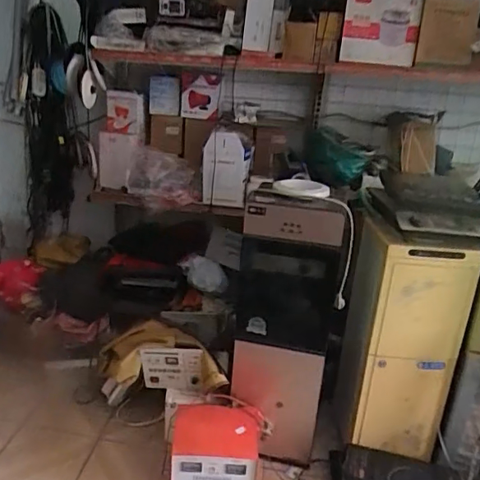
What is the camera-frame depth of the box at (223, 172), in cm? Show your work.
Edges: (230, 130), (220, 206)
Physical size across the line of sight: about 24.3 cm
Size in pixels = sqrt((230 - 220)^2 + (206 - 130)^2) = 77 px
Focal length: about 510 px
Depth = focal length * physical size / size in pixels = 510 * 24.3 / 77 = 160.9 cm
